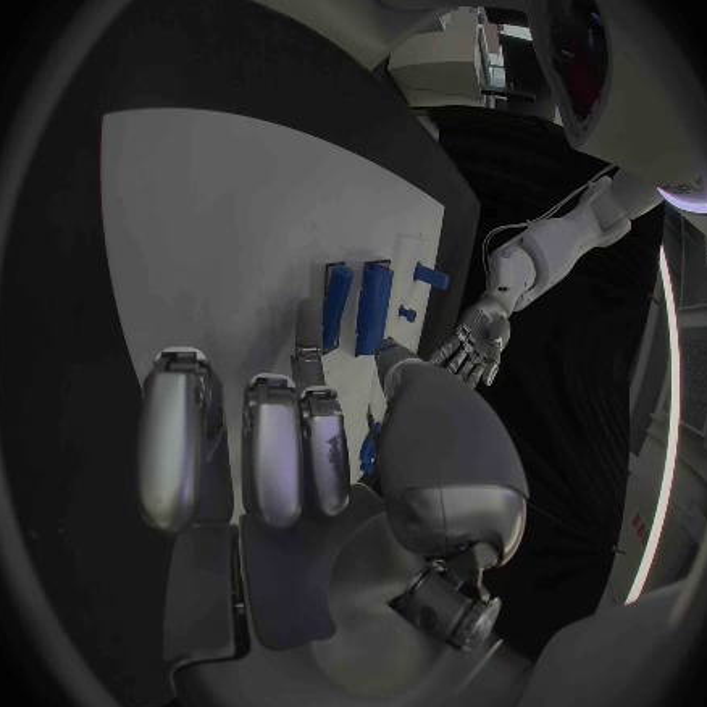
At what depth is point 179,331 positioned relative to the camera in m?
0.084

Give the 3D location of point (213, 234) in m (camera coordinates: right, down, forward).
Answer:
(-0.066, -0.046, 0.085)

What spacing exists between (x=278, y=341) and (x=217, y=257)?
5.9 cm

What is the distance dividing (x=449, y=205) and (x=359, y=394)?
0.310 meters

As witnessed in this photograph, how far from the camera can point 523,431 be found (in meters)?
0.753

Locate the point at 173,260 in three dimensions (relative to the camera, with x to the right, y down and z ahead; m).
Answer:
(-0.079, -0.033, 0.073)

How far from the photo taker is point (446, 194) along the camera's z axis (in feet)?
1.018

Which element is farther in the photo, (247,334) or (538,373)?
(538,373)

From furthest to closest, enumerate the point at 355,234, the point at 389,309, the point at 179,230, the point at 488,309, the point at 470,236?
the point at 470,236
the point at 488,309
the point at 389,309
the point at 355,234
the point at 179,230

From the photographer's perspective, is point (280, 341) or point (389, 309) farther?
point (389, 309)

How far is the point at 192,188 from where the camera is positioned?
70 mm

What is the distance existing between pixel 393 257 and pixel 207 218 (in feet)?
0.591

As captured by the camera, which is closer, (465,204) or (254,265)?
(254,265)

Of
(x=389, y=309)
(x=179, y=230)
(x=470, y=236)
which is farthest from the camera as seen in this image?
(x=470, y=236)

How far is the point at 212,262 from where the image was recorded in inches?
3.49

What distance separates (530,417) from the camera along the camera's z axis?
0.738 m

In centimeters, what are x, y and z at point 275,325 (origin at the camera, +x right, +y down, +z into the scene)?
(-4.9, -1.4, 13.2)

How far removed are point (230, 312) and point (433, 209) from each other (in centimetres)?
29.4

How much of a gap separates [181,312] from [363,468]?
33.1 cm

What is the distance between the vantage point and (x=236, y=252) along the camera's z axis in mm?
98

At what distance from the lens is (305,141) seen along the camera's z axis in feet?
0.349

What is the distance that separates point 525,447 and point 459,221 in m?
0.822

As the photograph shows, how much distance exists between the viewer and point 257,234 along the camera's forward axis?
10.4 centimetres
